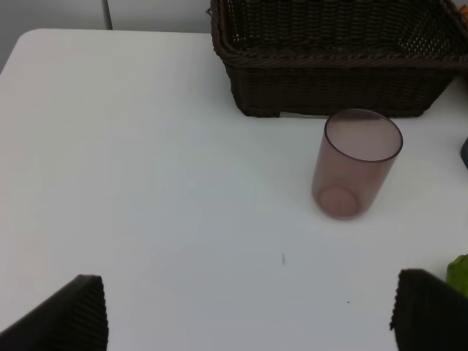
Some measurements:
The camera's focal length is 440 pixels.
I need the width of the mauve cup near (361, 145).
Approximately 2.6 inches.

